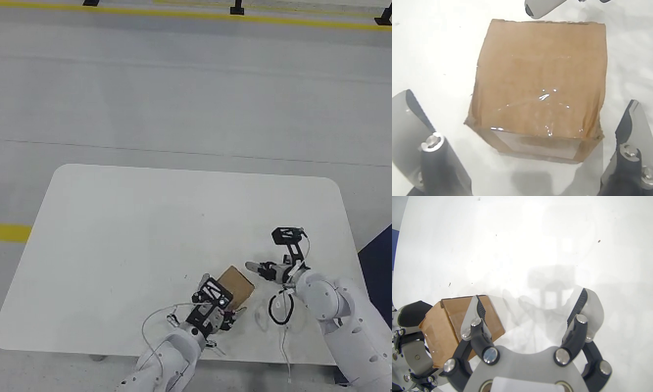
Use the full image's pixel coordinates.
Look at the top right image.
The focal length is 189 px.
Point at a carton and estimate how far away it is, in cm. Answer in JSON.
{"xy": [541, 83], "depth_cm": 10.7}
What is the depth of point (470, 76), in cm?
21.7
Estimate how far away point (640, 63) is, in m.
0.20
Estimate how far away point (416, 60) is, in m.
0.24
